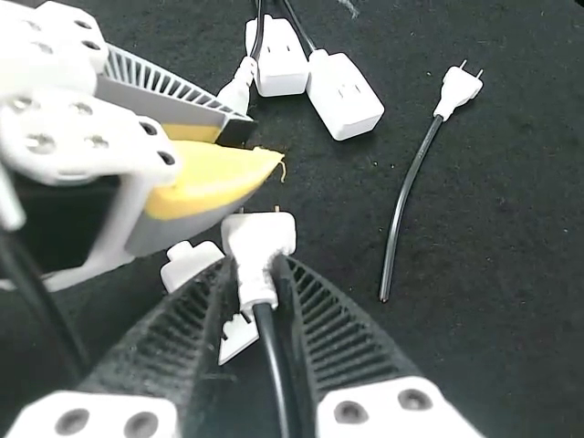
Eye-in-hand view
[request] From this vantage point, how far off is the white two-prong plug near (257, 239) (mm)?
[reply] 132 mm
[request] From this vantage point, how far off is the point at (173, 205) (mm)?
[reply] 106 mm
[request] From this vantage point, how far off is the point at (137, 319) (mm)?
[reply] 189 mm
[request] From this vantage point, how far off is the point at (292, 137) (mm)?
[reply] 242 mm
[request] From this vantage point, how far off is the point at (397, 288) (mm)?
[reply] 213 mm
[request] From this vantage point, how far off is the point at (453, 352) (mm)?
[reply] 203 mm
